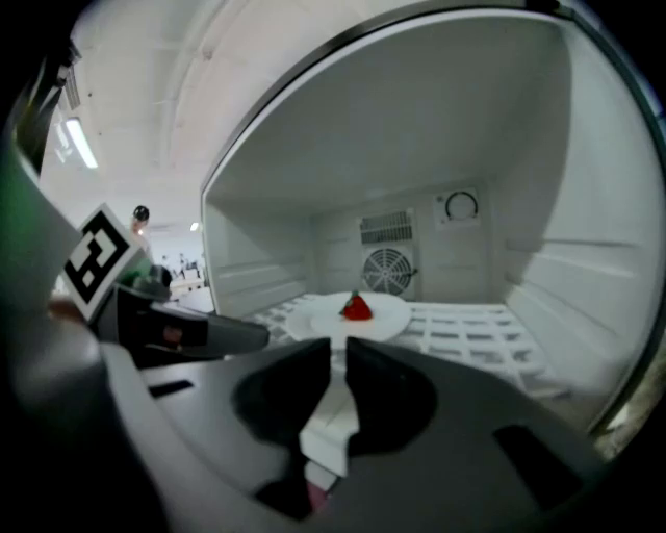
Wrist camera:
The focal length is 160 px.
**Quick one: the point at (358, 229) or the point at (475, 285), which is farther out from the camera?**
point at (358, 229)

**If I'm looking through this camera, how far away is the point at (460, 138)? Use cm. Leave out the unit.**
9.4

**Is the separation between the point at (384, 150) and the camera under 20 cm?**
Yes

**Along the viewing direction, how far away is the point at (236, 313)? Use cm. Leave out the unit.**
21.2

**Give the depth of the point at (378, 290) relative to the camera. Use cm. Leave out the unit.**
25.8

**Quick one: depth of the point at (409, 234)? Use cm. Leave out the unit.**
22.8

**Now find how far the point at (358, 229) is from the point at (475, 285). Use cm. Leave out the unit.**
20.8

